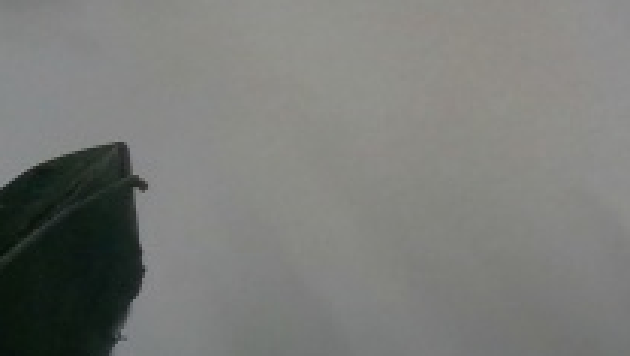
In this picture, how far from the camera is the spot at <281, 61> (cm)?
Answer:
approx. 22.5 cm
Please tell me the depth of the spot at <495, 239> as seen from the camera. [cm]
Answer:
approx. 17.8 cm
If you measured from the camera, would the spot at <122, 288> or the spot at <498, 19> be closer?
Answer:
the spot at <122, 288>
Ranking the spot at <604, 167> and the spot at <182, 85> by distance from the camera, which comes out farther?
Answer:
the spot at <182, 85>
Camera distance of the spot at <529, 40> (cm)?
Answer:
approx. 22.1 cm
